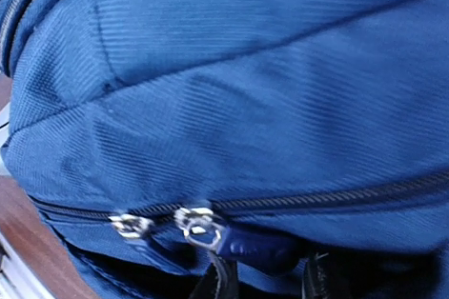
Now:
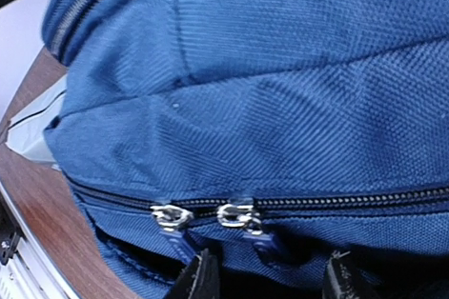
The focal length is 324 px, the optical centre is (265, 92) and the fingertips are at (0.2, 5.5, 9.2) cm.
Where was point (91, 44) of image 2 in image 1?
[25, 55]
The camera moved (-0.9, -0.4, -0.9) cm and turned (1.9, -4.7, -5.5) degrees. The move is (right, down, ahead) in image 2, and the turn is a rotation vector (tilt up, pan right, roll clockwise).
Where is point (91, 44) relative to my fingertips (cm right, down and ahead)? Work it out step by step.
In image 1: (25, 55)
Lens distortion: too large to triangulate
Depth ≈ 9.4 cm
Right of the camera ≈ -5.7 cm
Down from the camera ≈ -1.6 cm
Offset = (right, down, depth) - fingertips = (-5.7, -1.6, 9.4) - (0.2, 5.5, 9.2) = (-5.9, -7.1, 0.2) cm
Would the fingertips close on that exact spot? no
